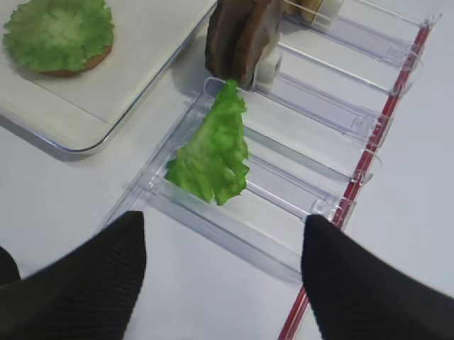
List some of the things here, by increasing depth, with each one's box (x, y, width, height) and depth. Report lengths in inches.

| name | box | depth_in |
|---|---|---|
| red strip | [279, 26, 151, 314] | 11.0 |
| green lettuce leaf | [166, 80, 84, 125] | 11.1 |
| brown bread slice | [232, 0, 52, 88] | 11.6 |
| white tray | [0, 0, 215, 153] | 14.0 |
| green lettuce leaf | [3, 0, 111, 72] | 14.6 |
| brown bread slice | [41, 45, 72, 32] | 14.6 |

